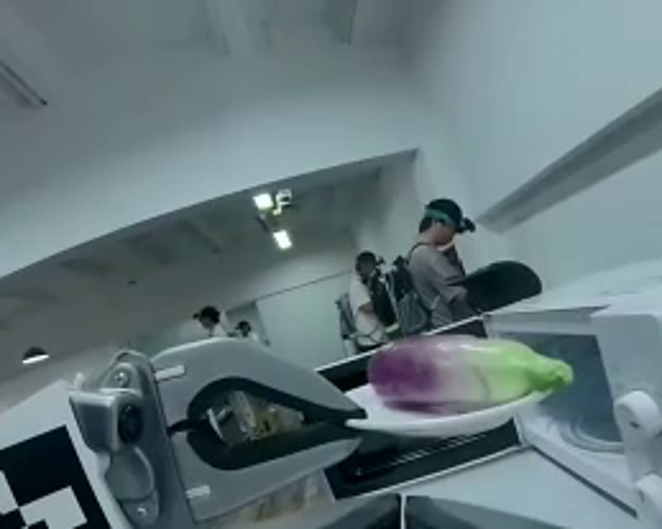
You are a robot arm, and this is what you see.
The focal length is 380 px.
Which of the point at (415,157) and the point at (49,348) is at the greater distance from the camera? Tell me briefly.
The point at (49,348), I'd say.
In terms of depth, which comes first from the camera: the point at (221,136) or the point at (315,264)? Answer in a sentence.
That would be the point at (221,136).
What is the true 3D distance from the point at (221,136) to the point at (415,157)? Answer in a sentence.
It comes to 1.4 metres.
